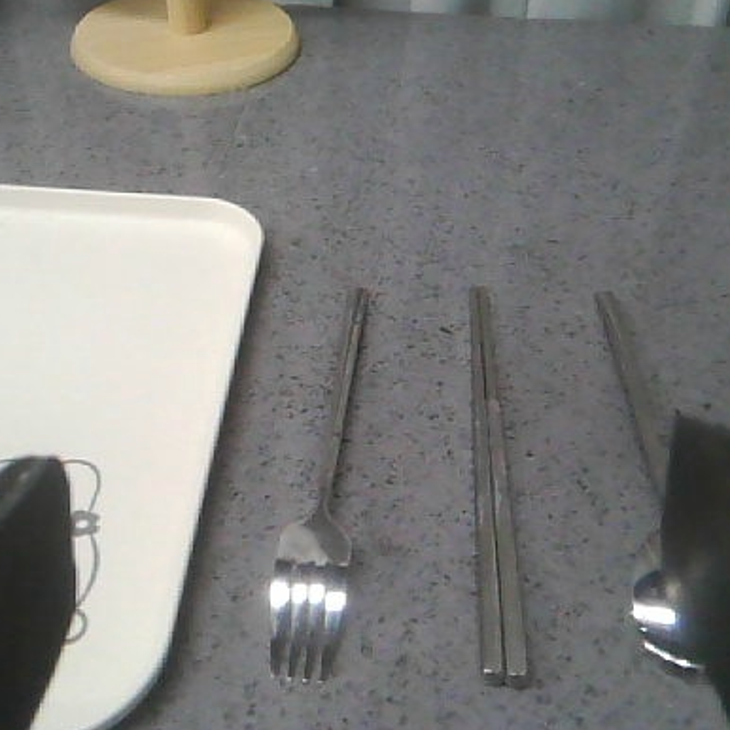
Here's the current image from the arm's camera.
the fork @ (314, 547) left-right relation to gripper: left
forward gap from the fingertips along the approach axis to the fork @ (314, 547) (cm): 16.0
